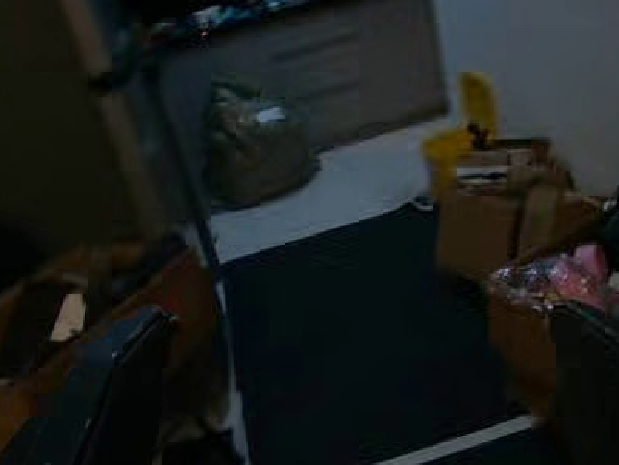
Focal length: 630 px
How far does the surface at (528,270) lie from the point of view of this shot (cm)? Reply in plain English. 116.6 cm.
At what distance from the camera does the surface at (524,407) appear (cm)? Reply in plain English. It's roughly 137.5 cm from the lens.
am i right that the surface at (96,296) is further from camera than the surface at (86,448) yes
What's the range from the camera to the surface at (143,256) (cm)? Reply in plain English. It's about 123.6 cm away.
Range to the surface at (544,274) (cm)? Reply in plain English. Estimated at 113.7 cm.
